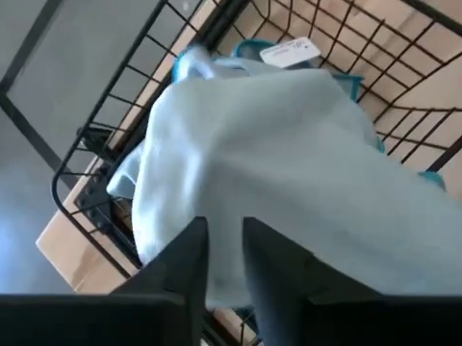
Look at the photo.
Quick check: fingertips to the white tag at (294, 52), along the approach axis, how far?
8.4 in
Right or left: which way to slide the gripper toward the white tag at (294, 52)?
right
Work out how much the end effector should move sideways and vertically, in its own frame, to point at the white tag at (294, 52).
right by 3.1 in / up by 2.6 in
